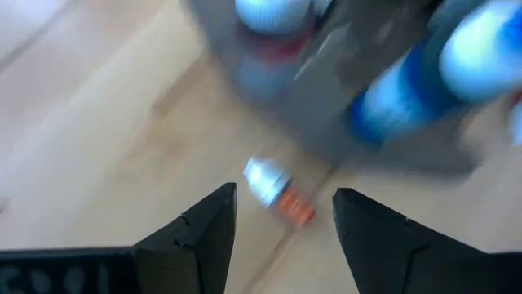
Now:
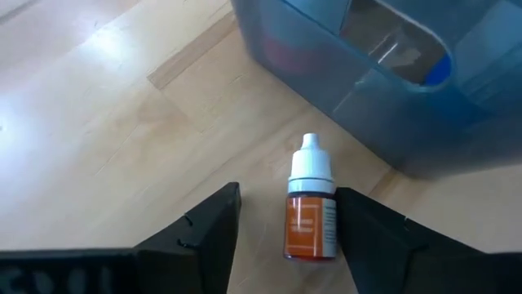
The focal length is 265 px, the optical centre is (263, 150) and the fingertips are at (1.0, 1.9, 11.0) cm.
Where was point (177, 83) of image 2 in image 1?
[175, 112]
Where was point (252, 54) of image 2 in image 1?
[232, 88]
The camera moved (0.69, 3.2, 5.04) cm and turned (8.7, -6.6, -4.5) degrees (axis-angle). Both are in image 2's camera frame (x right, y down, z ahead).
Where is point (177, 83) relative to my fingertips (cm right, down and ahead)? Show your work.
Match in image 1: (175, 112)
Lens distortion: small
Corrected for the turn = (175, 112) rotated by (-8.7, 6.6, 4.5) degrees = (210, 148)
Disparity in y = 148 - 83 = 65 px
Pixels from centre = 148 - 150 = -2 px
Depth = (focal length · move down - pixels from centre · move ahead) / disparity = (265 · 3.2 - (-2) · 5.04) / 65 = (848 - (-10.08)) / 65 = 858.08 / 65 = 13.2 cm
Right of the camera = (x - centre x) · depth / focal length = (177 - 263) · 13.2 / 265 = -4.3 cm
Down from the camera = (y - centre y) · depth / focal length = (83 - 150) · 13.2 / 265 = -3.3 cm
Offset = (right, down, depth) - fingertips = (-4.3, -3.3, 13.2) - (1.0, 1.9, 11.0) = (-5.3, -5.2, 2.2) cm
Between the fingers? no
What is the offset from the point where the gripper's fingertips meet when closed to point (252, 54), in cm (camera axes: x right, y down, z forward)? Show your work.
Match in image 1: (232, 88)
Lens distortion: small
Corrected for the turn = (232, 88) rotated by (-8.7, 6.6, 4.5) degrees = (266, 129)
Disparity in y = 129 - 54 = 75 px
Pixels from centre = 129 - 150 = -21 px
Depth = (focal length · move down - pixels from centre · move ahead) / disparity = (265 · 3.2 - (-21) · 5.04) / 75 = (848 - (-105.84)) / 75 = 953.84 / 75 = 12.7 cm
Right of the camera = (x - centre x) · depth / focal length = (252 - 263) · 12.7 / 265 = -0.5 cm
Down from the camera = (y - centre y) · depth / focal length = (54 - 150) · 12.7 / 265 = -4.6 cm
Offset = (right, down, depth) - fingertips = (-0.5, -4.6, 12.7) - (1.0, 1.9, 11.0) = (-1.5, -6.5, 1.7) cm
Between the fingers? no
